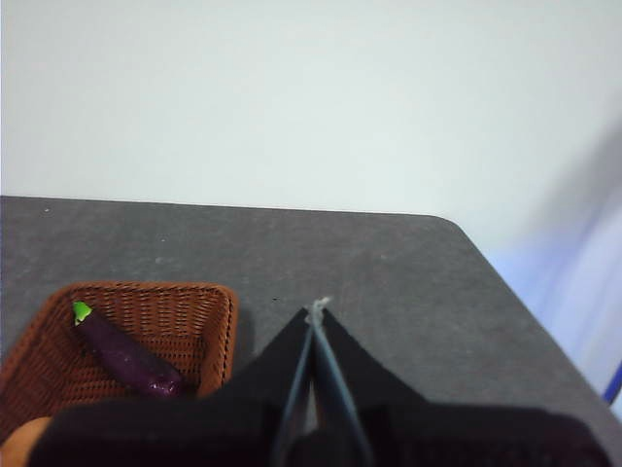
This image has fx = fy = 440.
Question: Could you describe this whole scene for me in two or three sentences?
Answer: A dark grey tabletop stands against a plain pale wall, with a brown basket at the left holding a purple eggplant with a green tip. Part of a rounded, orange-tan object shows at the lower left. Dark gripper parts reach in from the bottom of the view, and most of the table is bare.

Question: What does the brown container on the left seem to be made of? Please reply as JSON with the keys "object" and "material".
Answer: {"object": "brown container", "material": "woven wicker or wicker-like plastic"}

Question: Depth comparison between the slim dark purple eggplant at (x=124, y=355) and the spot at pixel (x=134, y=235): which is farther?
Answer: the spot at pixel (x=134, y=235)

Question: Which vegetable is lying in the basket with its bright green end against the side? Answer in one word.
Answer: Eggplant

